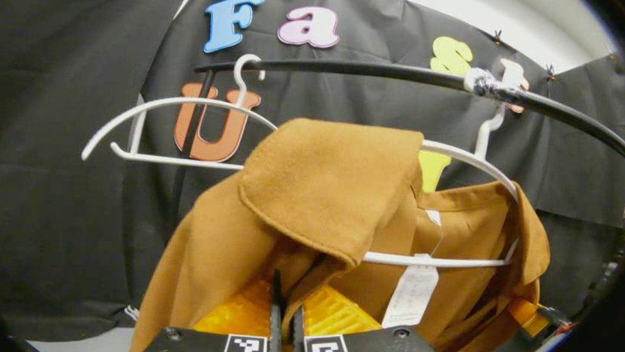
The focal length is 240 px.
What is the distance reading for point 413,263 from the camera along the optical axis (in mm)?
163

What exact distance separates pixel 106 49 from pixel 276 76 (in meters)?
0.655

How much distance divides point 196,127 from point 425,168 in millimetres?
635

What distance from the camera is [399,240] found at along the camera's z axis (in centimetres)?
16.2

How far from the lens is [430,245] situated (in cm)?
17.4

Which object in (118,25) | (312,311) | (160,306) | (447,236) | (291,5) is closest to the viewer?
(312,311)

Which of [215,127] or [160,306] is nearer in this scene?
[160,306]

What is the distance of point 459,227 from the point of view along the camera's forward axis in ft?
0.573

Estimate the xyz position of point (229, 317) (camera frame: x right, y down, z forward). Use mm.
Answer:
(-34, 71, 84)

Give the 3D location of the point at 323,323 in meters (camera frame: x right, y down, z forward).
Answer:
(0.006, 0.071, 0.085)

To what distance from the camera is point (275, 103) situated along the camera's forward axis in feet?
2.455

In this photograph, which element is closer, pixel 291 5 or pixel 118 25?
pixel 118 25

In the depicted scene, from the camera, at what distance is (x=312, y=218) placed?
101 millimetres

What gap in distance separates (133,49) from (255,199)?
0.971 m

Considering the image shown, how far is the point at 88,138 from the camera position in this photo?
53.1 centimetres

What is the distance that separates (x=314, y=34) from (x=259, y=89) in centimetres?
31.2

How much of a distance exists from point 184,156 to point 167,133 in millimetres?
501

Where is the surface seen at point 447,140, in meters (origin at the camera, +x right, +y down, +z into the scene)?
(0.443, -0.123, 0.687)

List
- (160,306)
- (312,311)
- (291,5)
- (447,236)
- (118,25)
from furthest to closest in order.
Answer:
(291,5), (118,25), (447,236), (160,306), (312,311)

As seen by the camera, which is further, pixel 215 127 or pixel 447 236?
pixel 215 127

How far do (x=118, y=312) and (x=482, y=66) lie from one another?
1939 millimetres

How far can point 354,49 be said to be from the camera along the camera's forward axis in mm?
724

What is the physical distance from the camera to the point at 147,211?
29.65 inches
